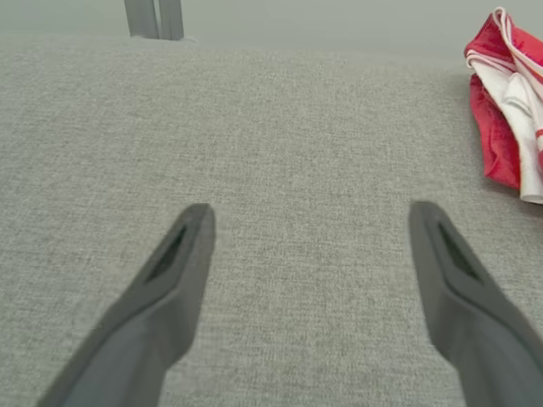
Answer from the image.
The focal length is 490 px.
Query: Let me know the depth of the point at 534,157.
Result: 21.9 centimeters
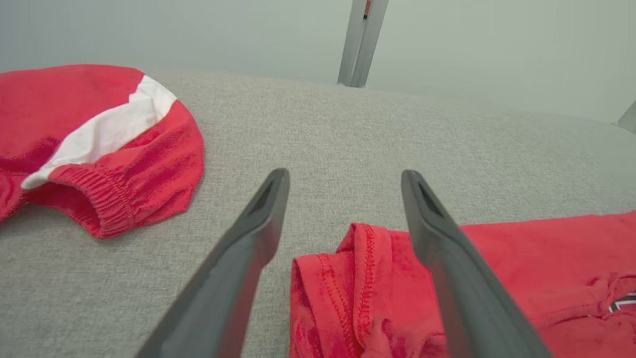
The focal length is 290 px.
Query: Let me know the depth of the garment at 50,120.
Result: 19.7 centimeters
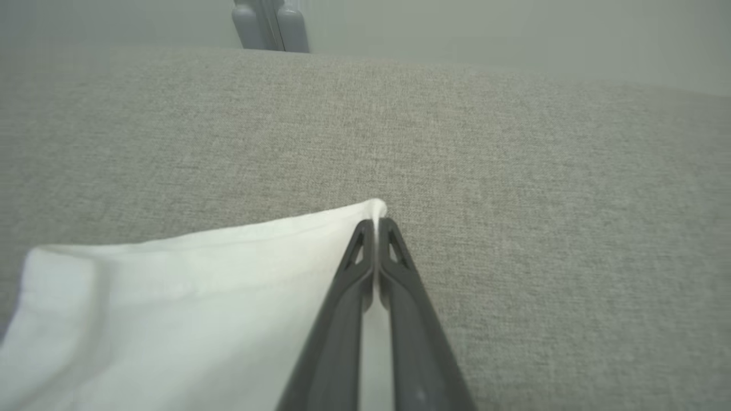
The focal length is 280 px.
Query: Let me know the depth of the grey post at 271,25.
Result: 44.7 centimeters
